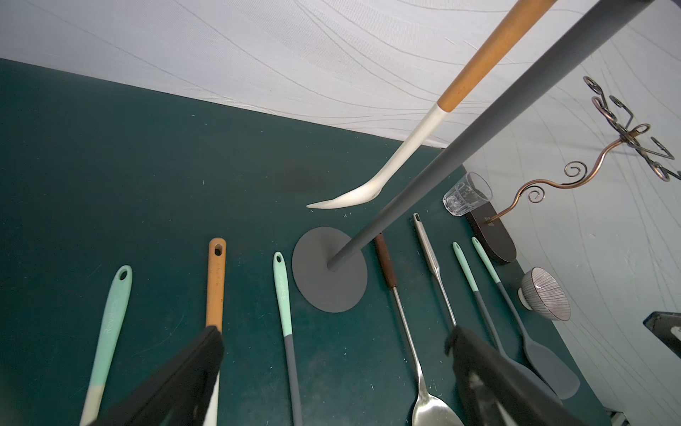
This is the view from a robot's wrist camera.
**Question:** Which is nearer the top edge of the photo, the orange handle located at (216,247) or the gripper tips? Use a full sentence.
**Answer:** The orange handle located at (216,247) is closer to the top edge than the gripper tips.

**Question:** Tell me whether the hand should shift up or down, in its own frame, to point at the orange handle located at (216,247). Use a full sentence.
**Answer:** In gripper coordinates, the vertical direction toward the orange handle located at (216,247) is down.

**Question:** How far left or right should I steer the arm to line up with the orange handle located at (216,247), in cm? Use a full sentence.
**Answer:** I need to move sideways to line up with the orange handle located at (216,247), and the move is 16.8 cm left.

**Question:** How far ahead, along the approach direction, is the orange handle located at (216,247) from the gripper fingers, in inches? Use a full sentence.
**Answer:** Projected onto the approach axis, the distance from the fingertips to the orange handle located at (216,247) comes to 8.4 in.

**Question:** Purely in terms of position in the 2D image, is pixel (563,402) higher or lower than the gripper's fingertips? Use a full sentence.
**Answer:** In the 2D image, pixel (563,402) appears lower than the gripper's fingertips.

